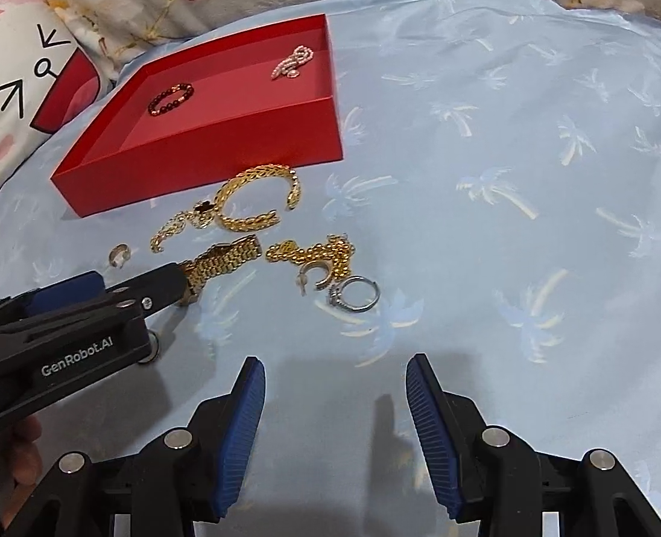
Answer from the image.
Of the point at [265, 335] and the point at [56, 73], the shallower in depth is the point at [265, 335].
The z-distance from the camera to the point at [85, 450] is 15 cm.
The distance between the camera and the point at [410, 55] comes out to 35 cm.
